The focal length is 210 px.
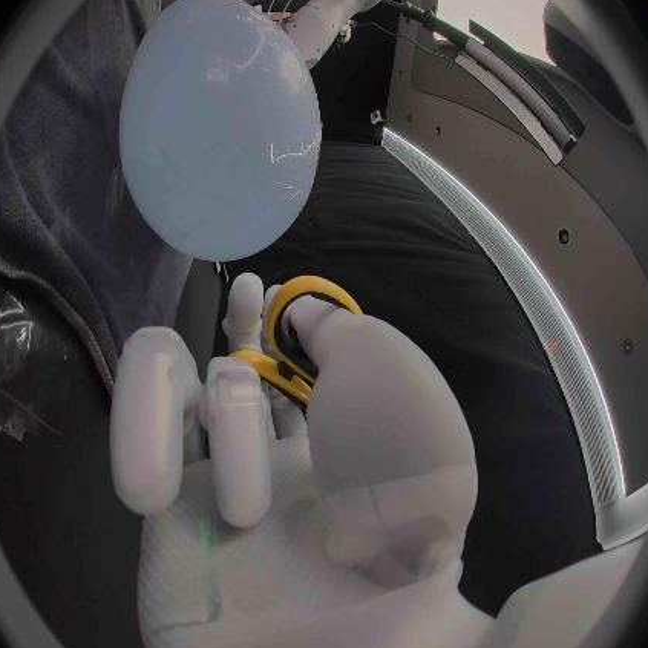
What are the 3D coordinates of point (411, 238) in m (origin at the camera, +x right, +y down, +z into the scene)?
(0.541, -0.429, 1.184)

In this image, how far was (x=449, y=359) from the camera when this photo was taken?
0.793 metres

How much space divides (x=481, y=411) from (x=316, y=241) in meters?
0.996

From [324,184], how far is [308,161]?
1435mm

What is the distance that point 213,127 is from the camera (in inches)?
3.34

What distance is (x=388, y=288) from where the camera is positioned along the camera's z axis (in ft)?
3.052

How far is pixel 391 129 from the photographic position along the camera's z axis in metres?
2.134

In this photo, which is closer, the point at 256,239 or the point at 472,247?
the point at 256,239

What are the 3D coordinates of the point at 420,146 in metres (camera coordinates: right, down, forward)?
(1.030, -1.518, 1.776)

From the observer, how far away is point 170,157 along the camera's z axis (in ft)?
0.278

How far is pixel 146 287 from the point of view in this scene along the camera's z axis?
0.502 feet

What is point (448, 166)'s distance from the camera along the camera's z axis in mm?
1514

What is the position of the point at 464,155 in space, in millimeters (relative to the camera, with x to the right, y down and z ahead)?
(1200, -1158, 1317)

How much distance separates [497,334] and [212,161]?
130.9 cm

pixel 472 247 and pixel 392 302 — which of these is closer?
pixel 392 302

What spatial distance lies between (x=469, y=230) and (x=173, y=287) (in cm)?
192.1

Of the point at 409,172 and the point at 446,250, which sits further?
the point at 409,172

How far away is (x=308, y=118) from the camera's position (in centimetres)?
12.0

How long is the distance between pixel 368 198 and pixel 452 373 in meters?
1.081

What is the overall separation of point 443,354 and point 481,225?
1.142 meters

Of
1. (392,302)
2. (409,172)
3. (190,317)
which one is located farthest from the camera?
(409,172)

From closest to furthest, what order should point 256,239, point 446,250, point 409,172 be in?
1. point 256,239
2. point 446,250
3. point 409,172

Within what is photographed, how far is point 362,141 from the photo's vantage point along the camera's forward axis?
2.259 metres
